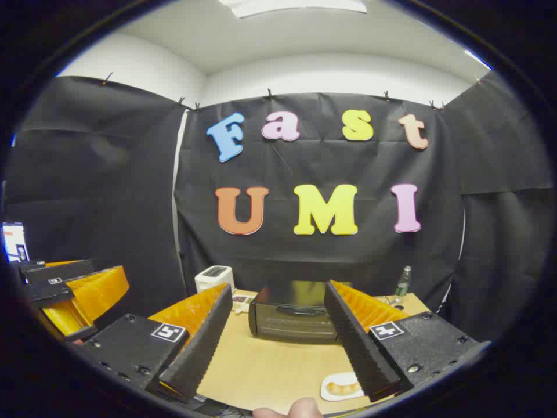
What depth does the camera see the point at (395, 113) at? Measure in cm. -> I'd estimate 93.4 centimetres.
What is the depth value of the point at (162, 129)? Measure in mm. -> Maybe 977 millimetres.
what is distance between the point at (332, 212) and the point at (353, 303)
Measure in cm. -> That's roughly 93.3 centimetres.
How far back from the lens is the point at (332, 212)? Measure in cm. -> I'd estimate 99.9 centimetres.
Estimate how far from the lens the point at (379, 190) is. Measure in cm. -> 95.1 centimetres.
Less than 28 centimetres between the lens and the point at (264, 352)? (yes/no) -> No
